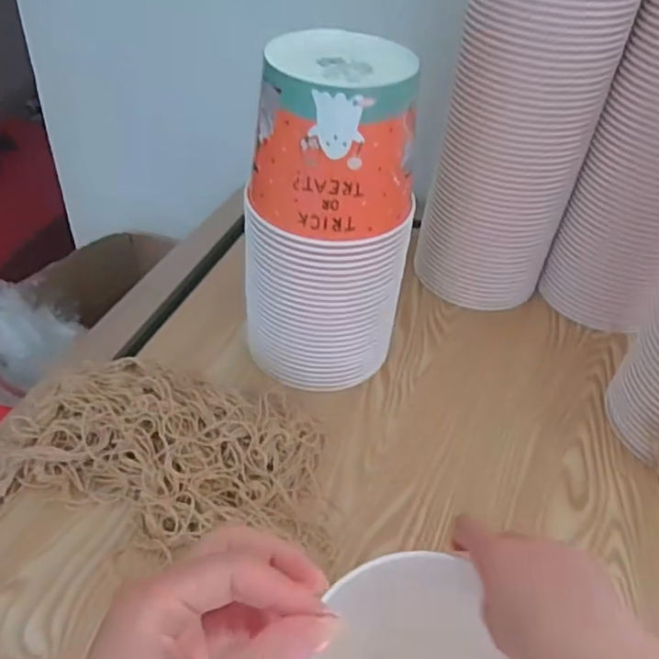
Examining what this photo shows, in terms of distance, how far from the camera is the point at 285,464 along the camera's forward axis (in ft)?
1.903

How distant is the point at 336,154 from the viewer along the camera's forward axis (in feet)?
1.666

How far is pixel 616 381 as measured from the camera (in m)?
0.692

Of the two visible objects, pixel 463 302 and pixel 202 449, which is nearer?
pixel 202 449

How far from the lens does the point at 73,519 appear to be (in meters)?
0.547

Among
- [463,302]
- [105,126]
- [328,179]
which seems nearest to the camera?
[328,179]

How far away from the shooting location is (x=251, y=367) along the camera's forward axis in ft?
2.245

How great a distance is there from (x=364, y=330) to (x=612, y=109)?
1.175 feet

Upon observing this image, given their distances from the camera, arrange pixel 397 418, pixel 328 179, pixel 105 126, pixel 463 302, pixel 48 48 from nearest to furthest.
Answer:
pixel 328 179, pixel 397 418, pixel 463 302, pixel 48 48, pixel 105 126

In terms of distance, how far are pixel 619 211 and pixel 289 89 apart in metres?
0.426

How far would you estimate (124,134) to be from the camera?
120.6 cm

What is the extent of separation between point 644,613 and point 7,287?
98.7cm

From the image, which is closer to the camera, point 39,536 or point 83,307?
point 39,536

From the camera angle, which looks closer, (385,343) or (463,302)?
(385,343)

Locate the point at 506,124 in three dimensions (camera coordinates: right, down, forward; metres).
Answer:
(0.191, -0.222, 0.683)

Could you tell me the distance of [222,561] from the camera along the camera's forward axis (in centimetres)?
24.2

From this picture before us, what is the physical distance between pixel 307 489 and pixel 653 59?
0.547 meters

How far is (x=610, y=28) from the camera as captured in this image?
60.5 cm

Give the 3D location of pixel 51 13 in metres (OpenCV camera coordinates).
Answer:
(-0.463, -0.527, 1.051)

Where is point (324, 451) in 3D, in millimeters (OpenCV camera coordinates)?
(-5, 118, 612)

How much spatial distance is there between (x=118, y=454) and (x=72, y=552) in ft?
0.283

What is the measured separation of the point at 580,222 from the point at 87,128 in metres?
0.894

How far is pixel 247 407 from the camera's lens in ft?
2.002
